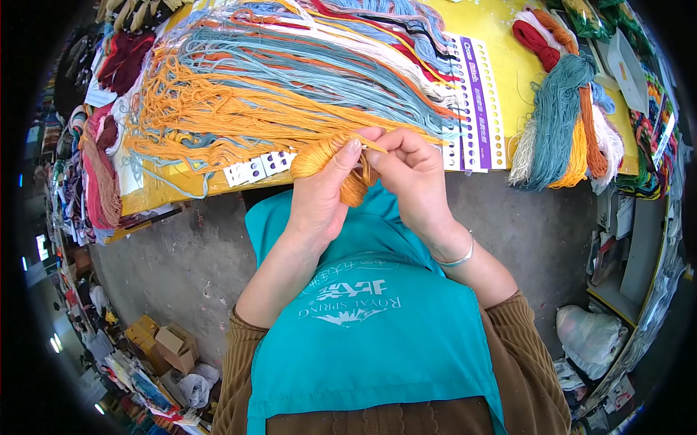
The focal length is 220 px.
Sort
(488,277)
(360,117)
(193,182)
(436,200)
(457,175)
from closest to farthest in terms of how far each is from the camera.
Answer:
(436,200)
(488,277)
(360,117)
(193,182)
(457,175)

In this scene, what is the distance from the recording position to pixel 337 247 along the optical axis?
15.08 inches

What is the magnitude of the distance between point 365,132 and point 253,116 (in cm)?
19.7

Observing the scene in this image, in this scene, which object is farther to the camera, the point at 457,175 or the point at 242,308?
the point at 457,175

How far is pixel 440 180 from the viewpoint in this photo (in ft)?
0.722

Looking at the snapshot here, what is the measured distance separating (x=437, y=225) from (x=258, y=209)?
16.65 inches

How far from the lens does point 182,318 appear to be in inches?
48.16

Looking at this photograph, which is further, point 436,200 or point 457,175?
point 457,175

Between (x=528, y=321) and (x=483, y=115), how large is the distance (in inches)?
12.63

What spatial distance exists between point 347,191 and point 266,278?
0.491ft

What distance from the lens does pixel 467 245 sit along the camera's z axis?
9.71 inches

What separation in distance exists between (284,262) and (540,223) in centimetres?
132.0

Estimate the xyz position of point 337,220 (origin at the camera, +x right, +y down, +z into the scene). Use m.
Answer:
(-0.027, 0.009, 0.254)

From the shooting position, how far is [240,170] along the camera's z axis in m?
0.335

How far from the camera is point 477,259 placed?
252mm

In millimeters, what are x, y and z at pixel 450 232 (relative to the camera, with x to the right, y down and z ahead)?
(99, 22, 234)

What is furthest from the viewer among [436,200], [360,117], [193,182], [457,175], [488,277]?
[457,175]

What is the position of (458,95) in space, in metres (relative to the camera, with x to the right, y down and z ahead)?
(0.148, -0.180, 0.285)

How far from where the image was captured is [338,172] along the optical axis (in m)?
0.214

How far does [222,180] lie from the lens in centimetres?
34.3

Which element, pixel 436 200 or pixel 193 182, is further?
pixel 193 182

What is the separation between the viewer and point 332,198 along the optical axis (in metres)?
0.218

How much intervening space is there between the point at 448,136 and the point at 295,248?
255 millimetres
